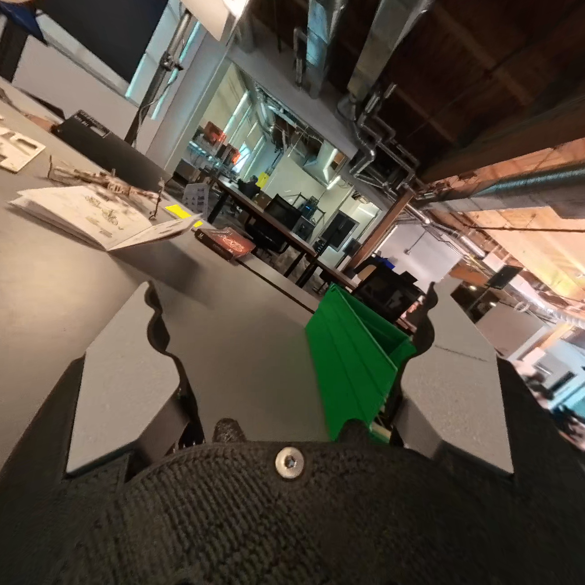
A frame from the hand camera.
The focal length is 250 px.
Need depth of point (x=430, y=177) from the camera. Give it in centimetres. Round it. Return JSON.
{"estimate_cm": 435}
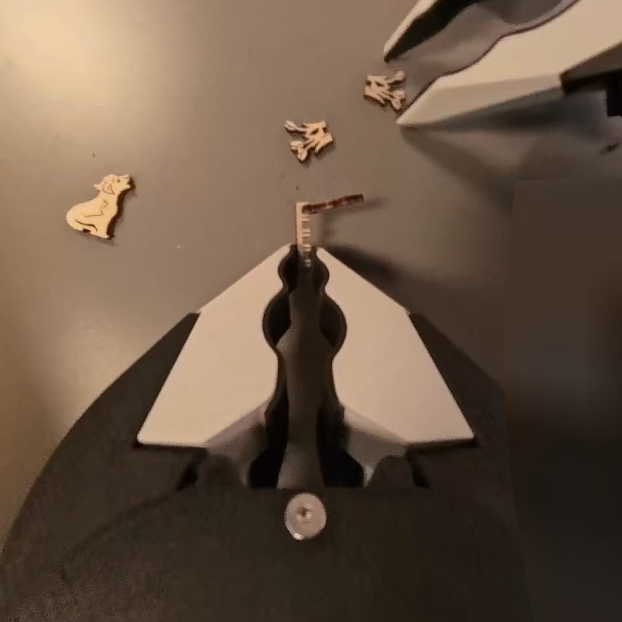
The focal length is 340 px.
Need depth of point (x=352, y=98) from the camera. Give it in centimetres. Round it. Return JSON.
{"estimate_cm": 16}
